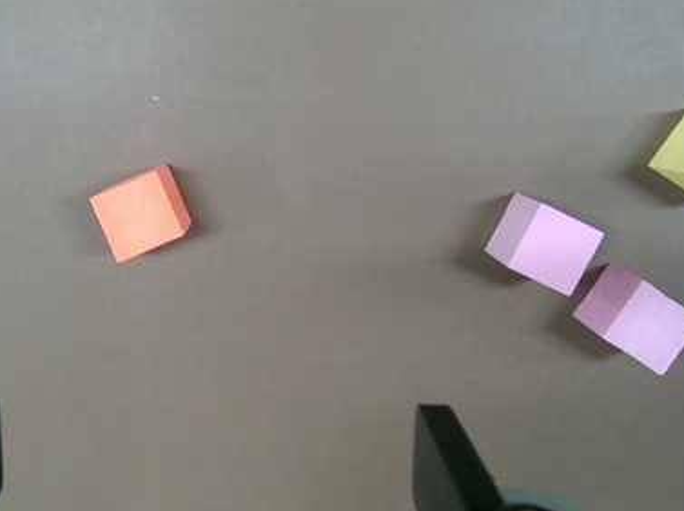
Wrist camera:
[INFO] end effector tip to the orange cube distance (inches): 17
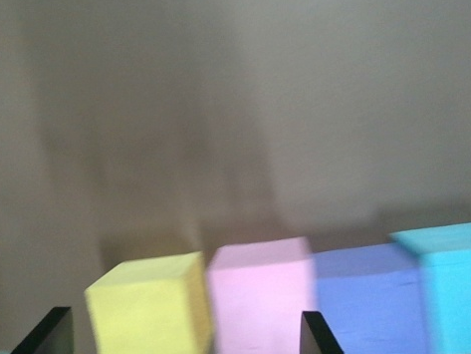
[INFO] end effector tip to the yellow block at column 150, row 314 distance (inches): 3
